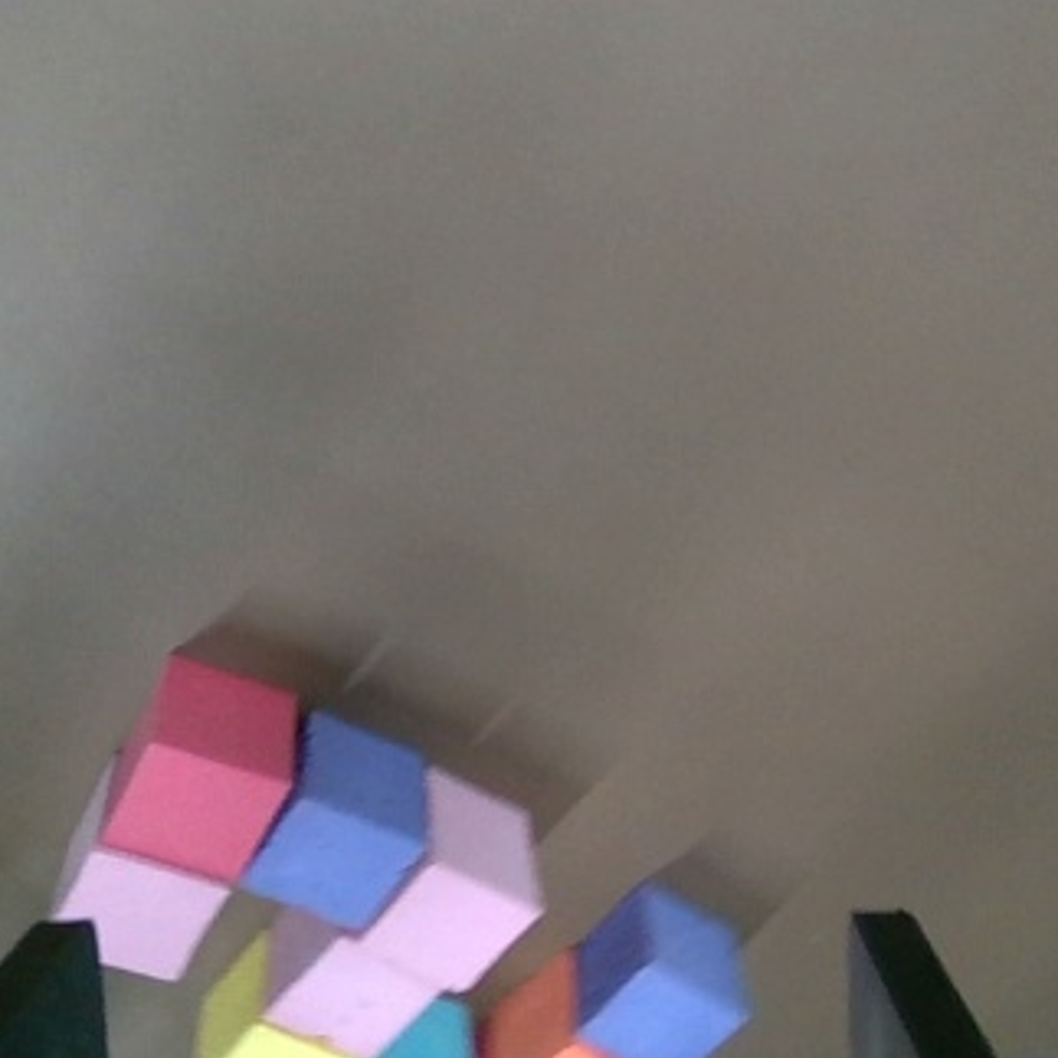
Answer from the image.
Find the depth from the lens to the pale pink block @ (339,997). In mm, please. Close to 579 mm.
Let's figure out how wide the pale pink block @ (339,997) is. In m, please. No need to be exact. My estimate is 0.07 m.
